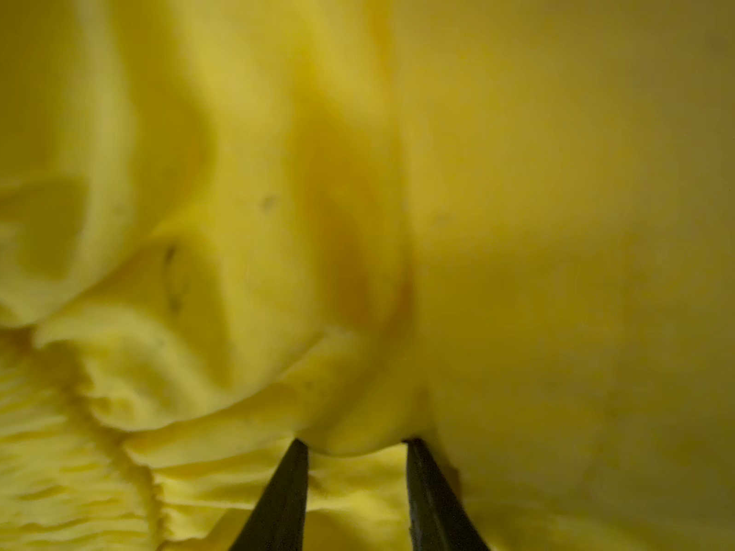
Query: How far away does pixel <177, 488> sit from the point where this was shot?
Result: Somewhere near 10.4 centimetres.
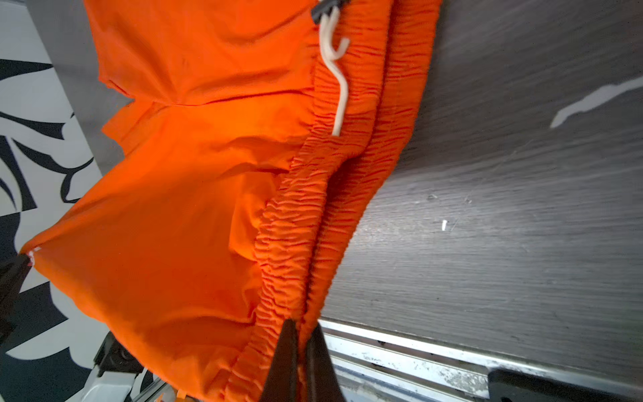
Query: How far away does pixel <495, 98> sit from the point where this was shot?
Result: Somewhere near 12.4 centimetres.
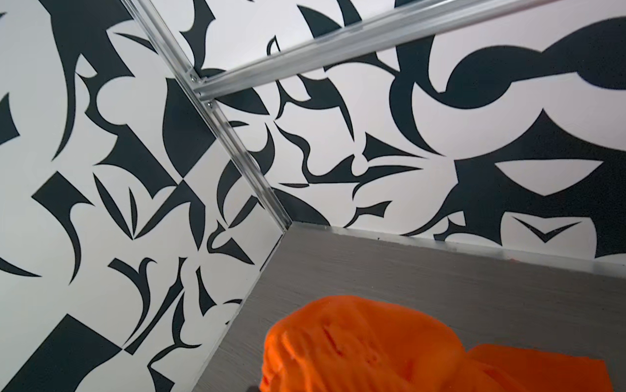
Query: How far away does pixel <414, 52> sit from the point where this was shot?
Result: Somewhere near 47.4 centimetres.
